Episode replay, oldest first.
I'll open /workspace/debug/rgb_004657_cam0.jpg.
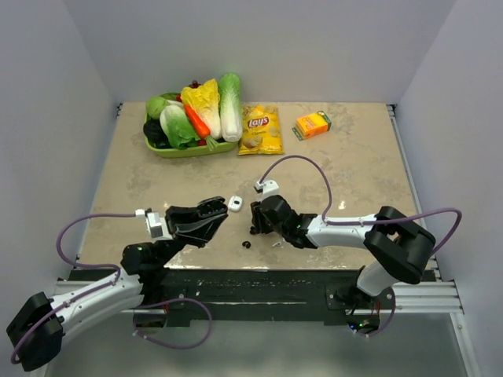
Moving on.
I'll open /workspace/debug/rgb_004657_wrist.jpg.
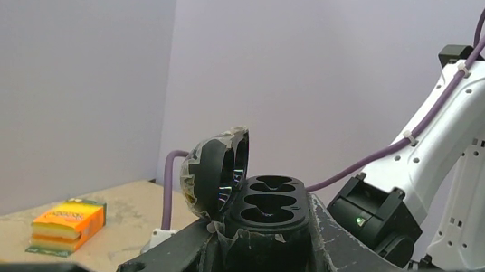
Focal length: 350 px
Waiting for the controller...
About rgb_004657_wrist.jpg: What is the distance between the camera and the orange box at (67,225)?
0.583 meters

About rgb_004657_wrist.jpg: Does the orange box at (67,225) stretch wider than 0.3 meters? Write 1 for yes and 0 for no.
0

